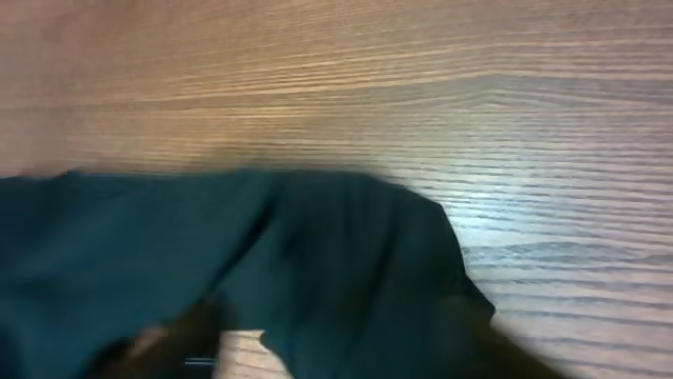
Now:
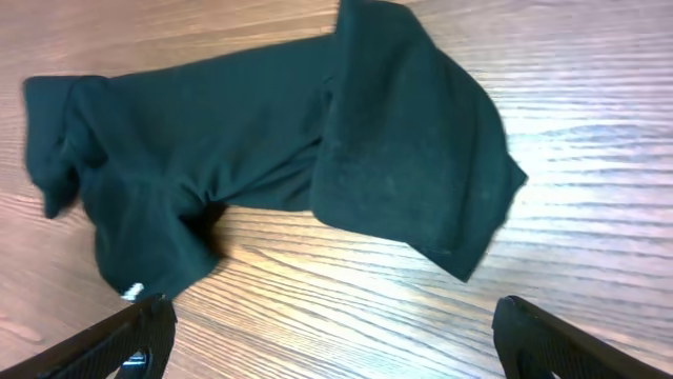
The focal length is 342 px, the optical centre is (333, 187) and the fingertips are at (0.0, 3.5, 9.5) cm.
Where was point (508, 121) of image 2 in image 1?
[468, 231]
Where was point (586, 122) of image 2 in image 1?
[554, 238]
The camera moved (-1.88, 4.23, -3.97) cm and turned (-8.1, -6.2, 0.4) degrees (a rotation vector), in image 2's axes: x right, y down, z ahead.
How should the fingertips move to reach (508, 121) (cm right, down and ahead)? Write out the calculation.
Match in image 1: (468, 231)
Lens distortion: small
Corrected for the turn = (468, 231) rotated by (8.1, 6.2, -0.4) degrees = (512, 182)
Disparity in y = 182 - 121 = 61 px
Pixels from centre = 182 - 187 = -5 px
Depth = (focal length × move down - pixels from centre × move ahead) / disparity = (342 × 4.23 - (-5) × (-3.97)) / 61 = (1446.66 - 19.85) / 61 = 1426.81 / 61 = 23.4 cm
Right of the camera ≈ 12.1 cm
Down from the camera ≈ -4.6 cm
From the fingertips = (right, down, depth) - fingertips = (12.1, -4.6, 23.4) - (0.0, 3.5, 9.5) = (12.1, -8.1, 13.9) cm
Between the fingers? no
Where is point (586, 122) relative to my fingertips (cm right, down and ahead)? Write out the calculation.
Match in image 1: (554, 238)
Lens distortion: small
Corrected for the turn = (554, 238) rotated by (8.1, 6.2, -0.4) degrees = (608, 190)
Disparity in y = 190 - 122 = 68 px
Pixels from centre = 190 - 187 = 3 px
Depth = (focal length × move down - pixels from centre × move ahead) / disparity = (342 × 4.23 - 3 × (-3.97)) / 68 = (1446.66 - (-11.91)) / 68 = 1458.57 / 68 = 21.4 cm
Right of the camera ≈ 16.0 cm
Down from the camera ≈ -4.1 cm
From the fingertips = (right, down, depth) - fingertips = (16.0, -4.1, 21.4) - (0.0, 3.5, 9.5) = (16.0, -7.6, 11.9) cm
Between the fingers? no
